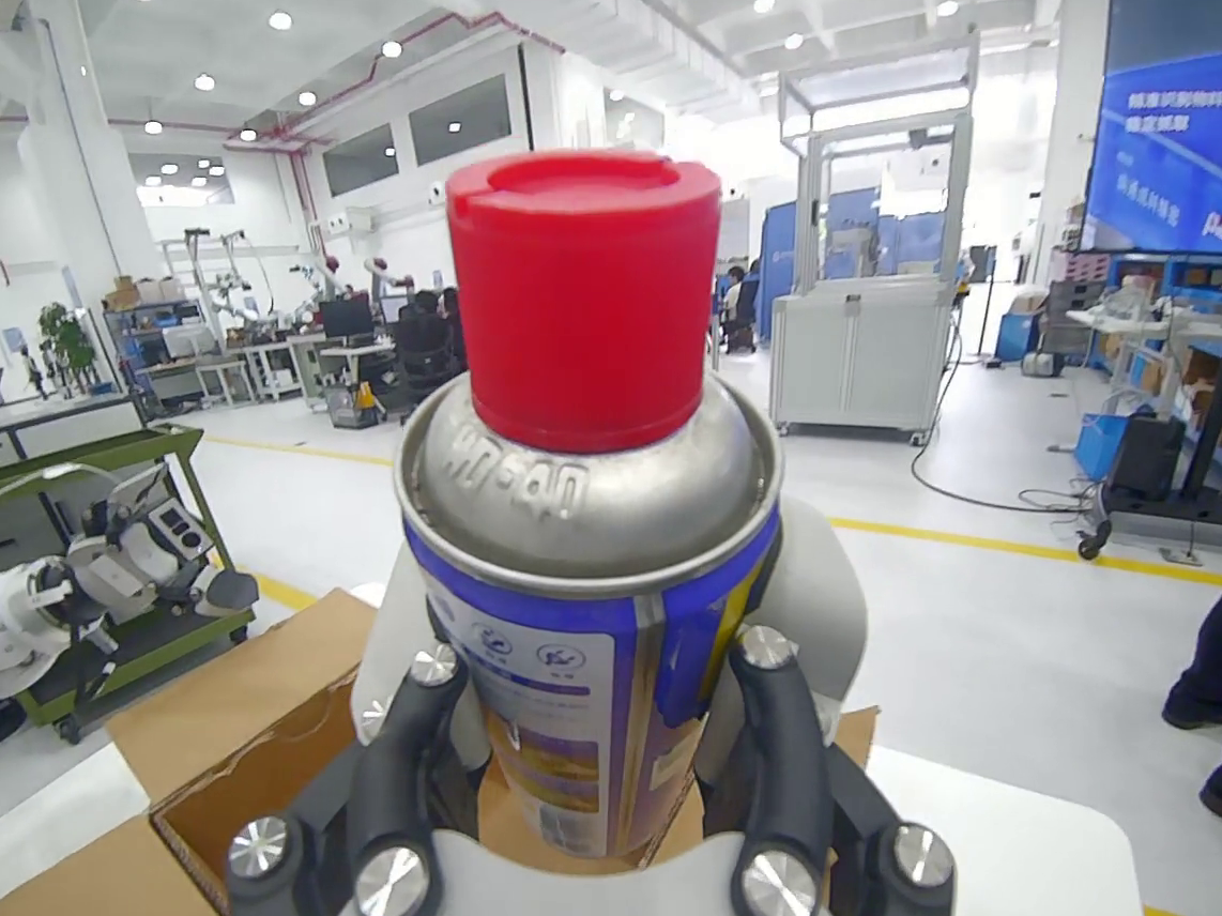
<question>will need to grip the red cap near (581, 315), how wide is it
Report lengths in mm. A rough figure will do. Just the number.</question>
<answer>32</answer>
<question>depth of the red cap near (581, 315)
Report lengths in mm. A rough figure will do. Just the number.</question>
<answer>60</answer>
